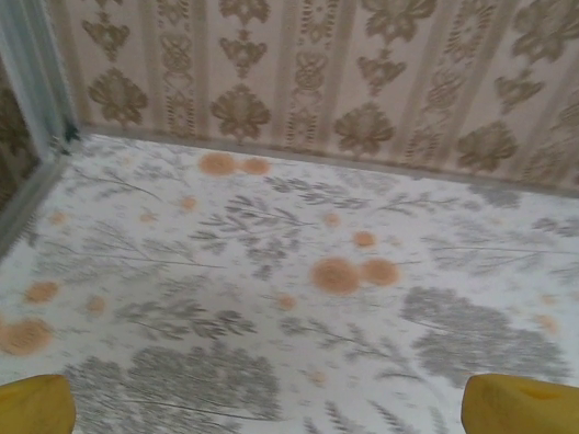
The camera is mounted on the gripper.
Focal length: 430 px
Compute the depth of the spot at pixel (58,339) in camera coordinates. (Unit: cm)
roughly 29.7 cm
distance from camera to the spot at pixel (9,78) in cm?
roughly 43.3 cm
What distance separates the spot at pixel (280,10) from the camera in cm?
roughly 41.1 cm
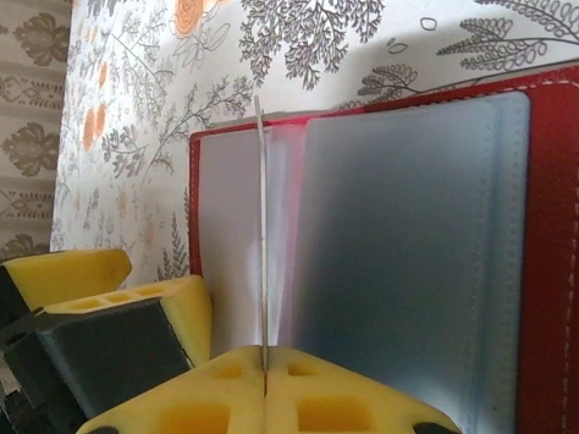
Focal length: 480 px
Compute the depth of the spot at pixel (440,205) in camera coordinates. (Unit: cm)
roughly 10.0 cm
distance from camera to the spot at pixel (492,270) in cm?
roughly 9.3 cm
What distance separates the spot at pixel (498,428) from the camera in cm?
roughly 9.2 cm
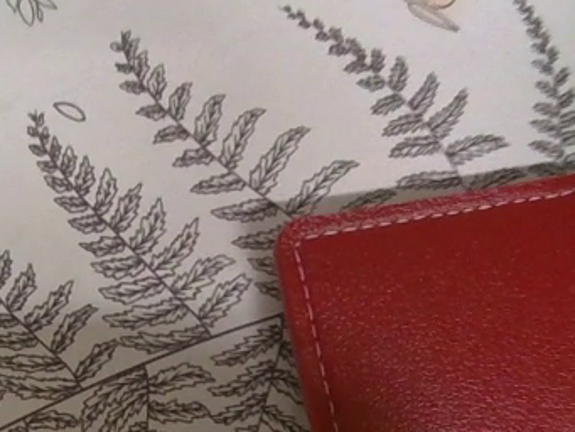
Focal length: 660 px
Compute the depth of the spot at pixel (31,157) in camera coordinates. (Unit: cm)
roughly 10.1 cm
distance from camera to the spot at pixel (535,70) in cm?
roughly 12.6 cm
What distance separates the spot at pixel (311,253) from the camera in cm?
roughly 10.3 cm
